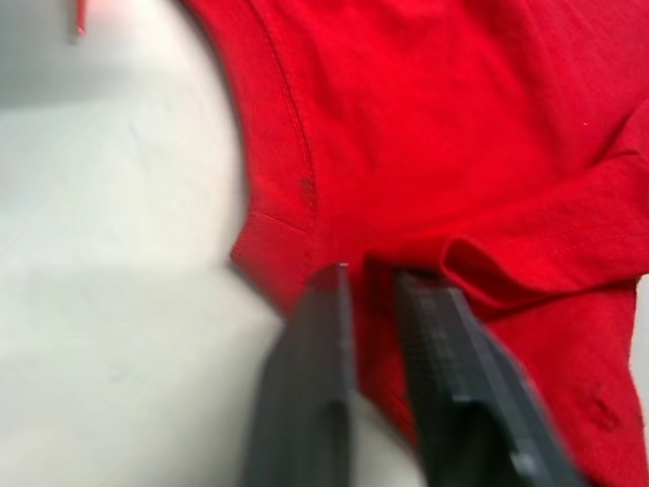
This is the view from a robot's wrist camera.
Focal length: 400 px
real distance the surface at <112, 364> to the surface at <599, 309>:
12 centimeters
camera range to the surface at <77, 60>:
11 centimeters
foreground pick, the surface at <520, 371> vs the surface at <314, 193>:
the surface at <520, 371>
closer: the surface at <533, 207> or the surface at <112, 364>:
the surface at <112, 364>
point-to-point distance the surface at <520, 371>–the surface at <314, 193>:
6 centimeters
the surface at <284, 186> depth estimate:
10 centimeters
est. distance the surface at <533, 207> to the surface at <284, 186>:
8 centimeters
the surface at <599, 309> observed depth:
11 centimeters
